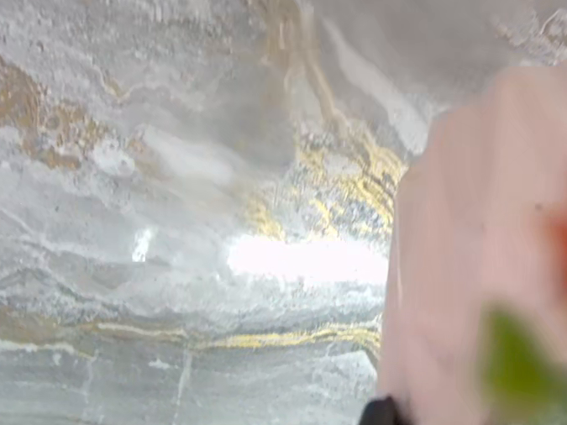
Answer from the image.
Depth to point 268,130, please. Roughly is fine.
244 mm
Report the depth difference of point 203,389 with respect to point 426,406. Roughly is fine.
198 mm
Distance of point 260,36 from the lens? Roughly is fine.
232 mm
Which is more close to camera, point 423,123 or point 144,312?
point 423,123
